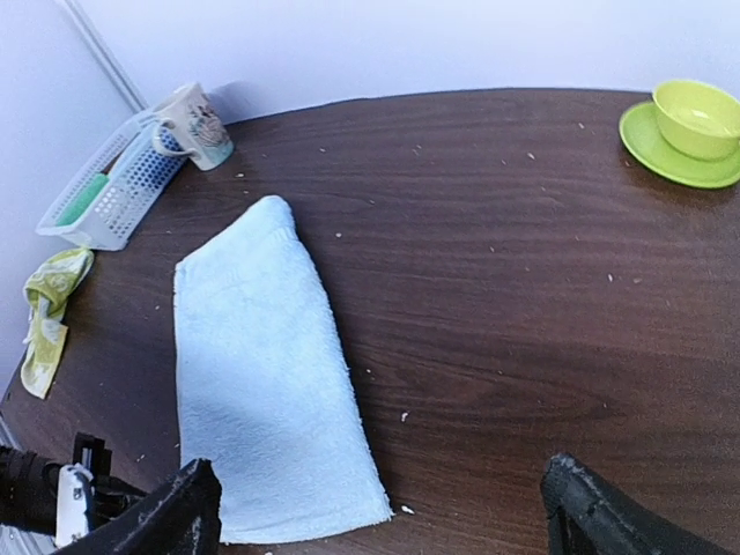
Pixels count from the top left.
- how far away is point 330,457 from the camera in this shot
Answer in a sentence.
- From where the picture was taken, point 330,457 is about 26.1cm away.
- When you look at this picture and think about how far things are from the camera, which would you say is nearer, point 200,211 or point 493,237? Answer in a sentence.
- Depth-wise, of point 200,211 and point 493,237, the nearer is point 493,237.
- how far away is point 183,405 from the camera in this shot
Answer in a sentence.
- In this image, the depth of point 183,405 is roughly 32.7cm.
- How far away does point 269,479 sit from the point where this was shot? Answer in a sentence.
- Relative to the camera, point 269,479 sits at a depth of 26.0cm.
